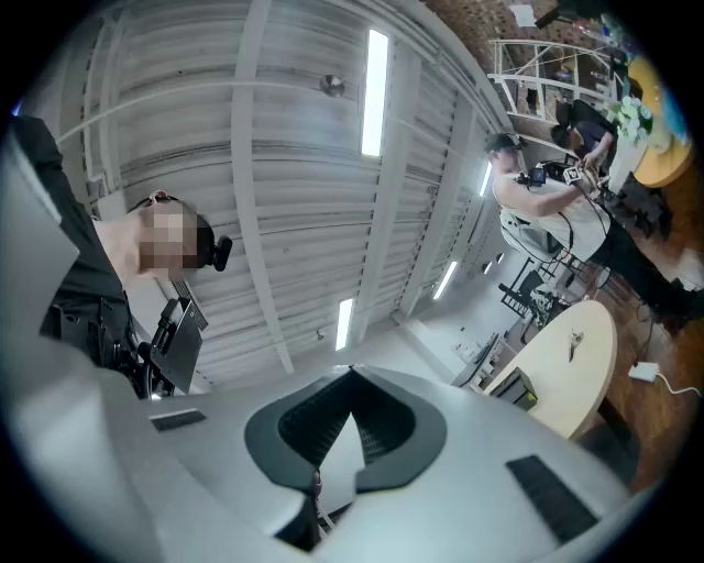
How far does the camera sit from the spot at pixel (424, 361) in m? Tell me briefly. The distance between the lens and the spot at pixel (424, 361) is 3.55 m.
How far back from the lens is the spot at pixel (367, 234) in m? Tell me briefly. The spot at pixel (367, 234) is at a depth of 2.43 m.
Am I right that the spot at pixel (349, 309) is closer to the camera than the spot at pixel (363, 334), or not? yes
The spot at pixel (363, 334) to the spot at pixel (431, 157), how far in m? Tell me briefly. The distance from the spot at pixel (363, 334) to the spot at pixel (431, 157) is 3.65 m.
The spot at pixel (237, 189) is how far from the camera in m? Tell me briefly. From the viewpoint of this photo, the spot at pixel (237, 189) is 1.03 m away.
